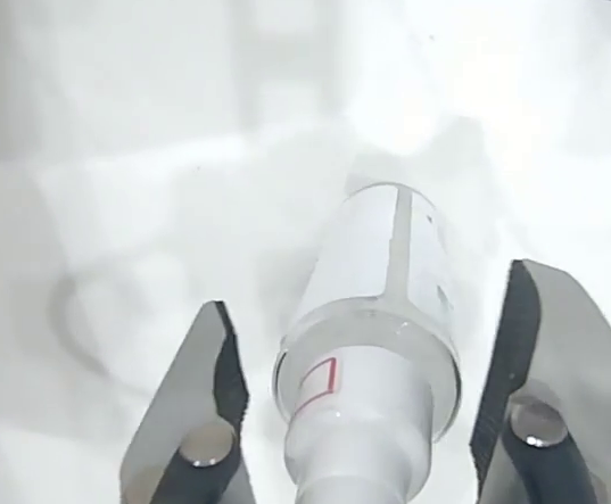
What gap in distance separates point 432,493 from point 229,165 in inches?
6.46

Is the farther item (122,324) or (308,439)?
(122,324)

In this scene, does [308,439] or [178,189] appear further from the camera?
[178,189]

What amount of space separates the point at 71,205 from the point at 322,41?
0.108 metres

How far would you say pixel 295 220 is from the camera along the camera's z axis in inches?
7.66

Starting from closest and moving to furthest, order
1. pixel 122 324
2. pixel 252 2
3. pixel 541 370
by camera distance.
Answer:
pixel 541 370 < pixel 252 2 < pixel 122 324

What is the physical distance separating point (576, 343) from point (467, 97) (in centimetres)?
10.0

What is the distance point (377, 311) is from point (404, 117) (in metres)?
0.086

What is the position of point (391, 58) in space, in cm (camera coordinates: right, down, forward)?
(2.6, -5.7, 16.5)

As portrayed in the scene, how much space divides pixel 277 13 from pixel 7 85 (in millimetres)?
94

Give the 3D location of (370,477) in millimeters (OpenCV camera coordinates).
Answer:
(9, 34, 79)

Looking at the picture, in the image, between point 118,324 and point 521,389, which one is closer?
point 521,389

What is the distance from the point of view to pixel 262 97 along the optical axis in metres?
0.179

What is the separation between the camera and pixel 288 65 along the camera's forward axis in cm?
17.3

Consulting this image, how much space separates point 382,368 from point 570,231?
110mm

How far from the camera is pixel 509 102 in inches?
6.39

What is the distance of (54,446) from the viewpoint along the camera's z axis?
0.266 meters

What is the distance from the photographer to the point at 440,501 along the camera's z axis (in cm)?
23.5

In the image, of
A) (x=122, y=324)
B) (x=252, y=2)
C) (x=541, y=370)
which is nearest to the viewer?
(x=541, y=370)

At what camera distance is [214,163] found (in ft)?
0.630

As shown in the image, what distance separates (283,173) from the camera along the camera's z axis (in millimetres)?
188

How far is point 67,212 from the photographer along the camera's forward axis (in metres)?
0.212

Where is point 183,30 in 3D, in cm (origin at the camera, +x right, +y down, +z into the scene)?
(-3.7, -6.6, 17.6)
